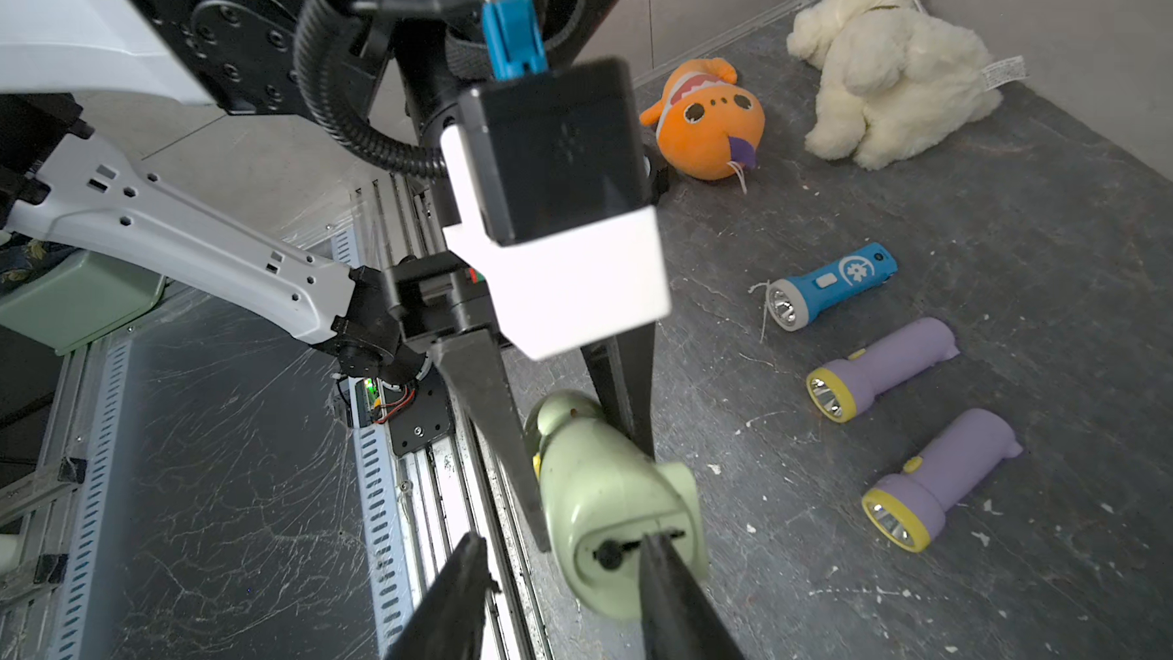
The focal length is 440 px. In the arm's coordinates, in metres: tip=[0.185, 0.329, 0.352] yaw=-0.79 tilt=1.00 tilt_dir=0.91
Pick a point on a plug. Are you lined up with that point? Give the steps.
Plug: at (609, 556)
Spot straight below the gripper: (583, 553)
Error right in the picture ≈ 0.006 m
Error up in the picture ≈ -0.001 m
Picture right, in the arm's axes = (cos(yaw), sin(yaw)) = (cos(-0.79), sin(-0.79)) = (0.704, -0.710)
Picture up, in the arm's axes = (-sin(yaw), cos(yaw)) = (0.710, 0.704)
Move = error right × picture right + error up × picture up = 0.006 × (0.704, -0.710) + (-0.001) × (0.710, 0.704) = (0.004, -0.005) m
Goal = tip + move = (0.185, 0.329) + (0.004, -0.005) = (0.189, 0.324) m
Length of the move = √(0.004² + (-0.005)²) = 0.006 m
Lined up (within 0.02 m)? 0.006 < 0.02, so yes
